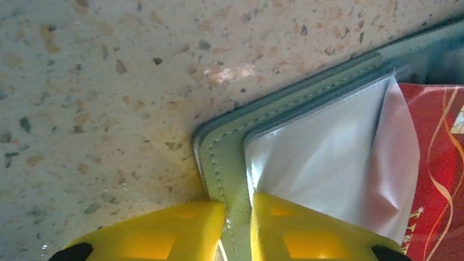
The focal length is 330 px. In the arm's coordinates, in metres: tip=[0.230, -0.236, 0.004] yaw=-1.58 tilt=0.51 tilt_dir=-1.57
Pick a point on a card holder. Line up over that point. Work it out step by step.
Card holder: at (223, 160)
Going straight down, the gripper lands at: (230, 209)
Error right in the image ≈ -0.003 m
Error up in the image ≈ 0.021 m
Image right, in the arm's axes = (cos(yaw), sin(yaw)) = (cos(-1.58), sin(-1.58)) = (-0.009, -1.000)
Image up, in the arm's axes = (-sin(yaw), cos(yaw)) = (1.000, -0.009)
Move = error right × image right + error up × image up = -0.003 × (-0.009, -1.000) + 0.021 × (1.000, -0.009) = (0.021, 0.003) m
Goal = tip + move = (0.230, -0.236) + (0.021, 0.003) = (0.251, -0.233) m
Distance to move = √(0.021² + 0.003²) = 0.021 m
Lined up before the move (within 0.02 m)? 0.021 ≥ 0.02, so no
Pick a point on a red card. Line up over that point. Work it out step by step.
Red card: at (452, 173)
Going straight down, the gripper lands at: (230, 209)
Error right in the image ≈ 0.069 m
Error up in the image ≈ 0.000 m
Image right, in the arm's axes = (cos(yaw), sin(yaw)) = (cos(-1.58), sin(-1.58)) = (-0.009, -1.000)
Image up, in the arm's axes = (-sin(yaw), cos(yaw)) = (1.000, -0.009)
Move = error right × image right + error up × image up = 0.069 × (-0.009, -1.000) + 0.000 × (1.000, -0.009) = (-0.001, -0.069) m
Goal = tip + move = (0.230, -0.236) + (-0.001, -0.069) = (0.229, -0.305) m
Distance to move = √((-0.001)² + (-0.069)²) = 0.069 m
Lined up before the move (within 0.02 m)? 0.069 ≥ 0.02, so no
